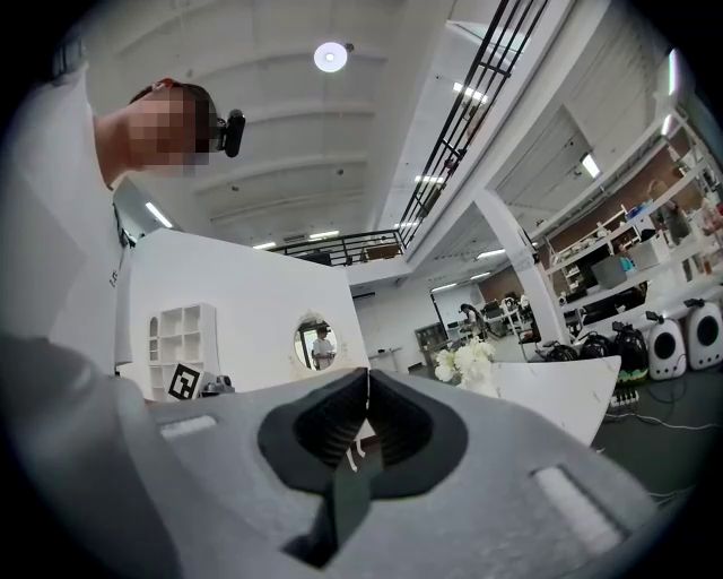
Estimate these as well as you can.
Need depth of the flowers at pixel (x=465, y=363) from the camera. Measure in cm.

35

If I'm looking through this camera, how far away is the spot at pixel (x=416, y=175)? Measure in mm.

5673

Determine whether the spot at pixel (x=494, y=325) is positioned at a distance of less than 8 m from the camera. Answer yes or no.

yes

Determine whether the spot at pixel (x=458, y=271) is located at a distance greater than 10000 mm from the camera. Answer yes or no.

no

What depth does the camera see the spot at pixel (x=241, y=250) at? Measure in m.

2.05

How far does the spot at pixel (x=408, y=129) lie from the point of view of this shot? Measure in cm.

293

